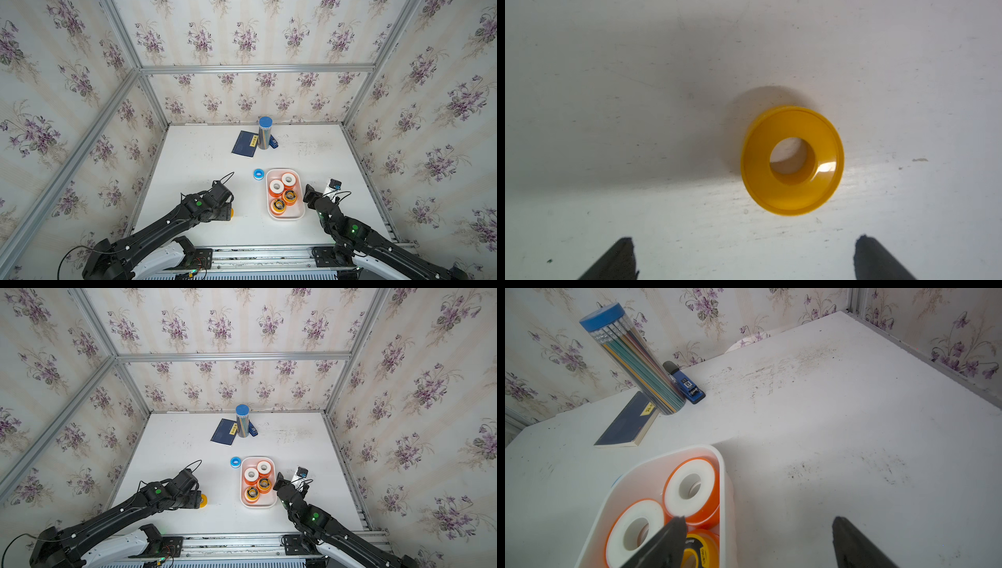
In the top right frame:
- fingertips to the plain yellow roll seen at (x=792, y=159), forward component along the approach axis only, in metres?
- 0.064 metres
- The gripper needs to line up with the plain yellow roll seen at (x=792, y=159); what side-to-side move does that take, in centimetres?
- right: 2.3 centimetres
